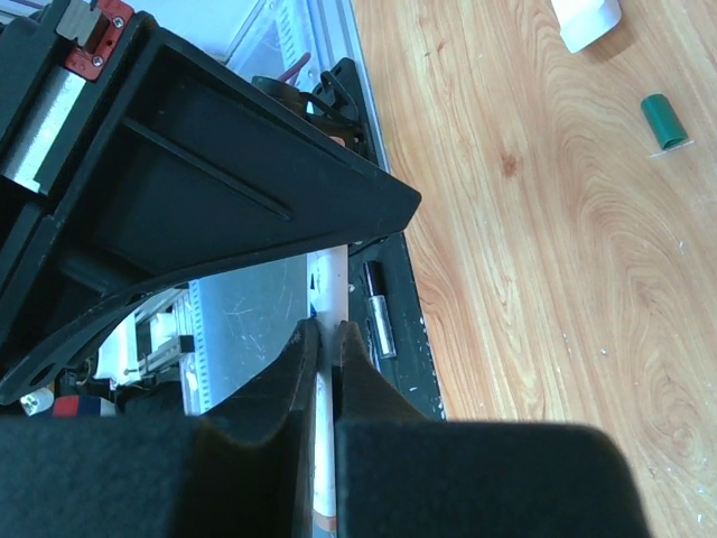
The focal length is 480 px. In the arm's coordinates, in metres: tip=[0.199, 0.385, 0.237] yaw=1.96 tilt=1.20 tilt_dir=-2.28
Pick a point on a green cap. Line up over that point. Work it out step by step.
Green cap: at (670, 133)
Spot straight below the gripper: (616, 325)
Offset right in the image: about 0.040 m
Offset up in the image: about 0.106 m
Image right, in the arm's axes = (cos(yaw), sin(yaw)) = (cos(1.96), sin(1.96)) = (-0.379, 0.925)
Image up, in the arm's axes = (-sin(yaw), cos(yaw)) = (-0.925, -0.379)
Move = offset right * image right + offset up * image up = 0.040 * (-0.379, 0.925) + 0.106 * (-0.925, -0.379) = (-0.113, -0.003) m
Target = tip + move = (0.199, 0.385) + (-0.113, -0.003) = (0.086, 0.382) m
Distance to move = sqrt((-0.113)^2 + (-0.003)^2) = 0.113 m
Already lined up (within 0.02 m)? 0.113 >= 0.02, so no
